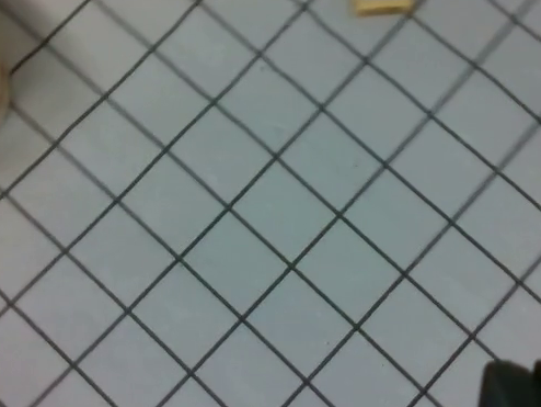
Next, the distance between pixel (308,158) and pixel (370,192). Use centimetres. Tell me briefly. I get 4.1 cm.
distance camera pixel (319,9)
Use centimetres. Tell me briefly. Approximately 40.8 cm.
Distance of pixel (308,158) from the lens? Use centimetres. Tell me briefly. Looks like 38.9 cm.
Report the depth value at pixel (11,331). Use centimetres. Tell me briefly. Looks like 36.6 cm.
